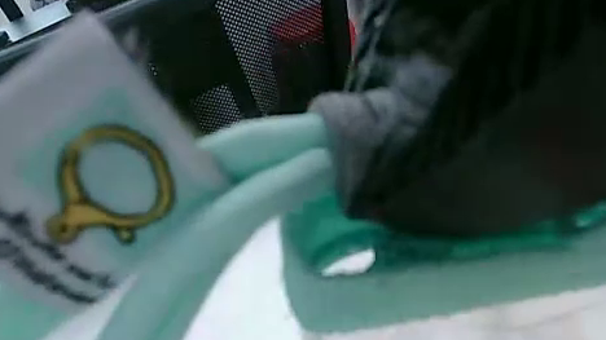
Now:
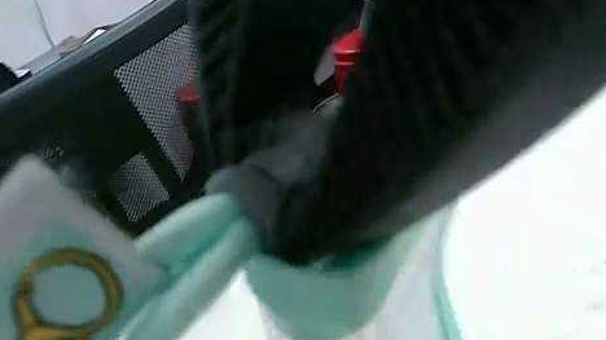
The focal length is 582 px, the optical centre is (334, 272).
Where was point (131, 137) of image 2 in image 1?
[219, 68]
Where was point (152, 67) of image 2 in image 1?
[253, 3]
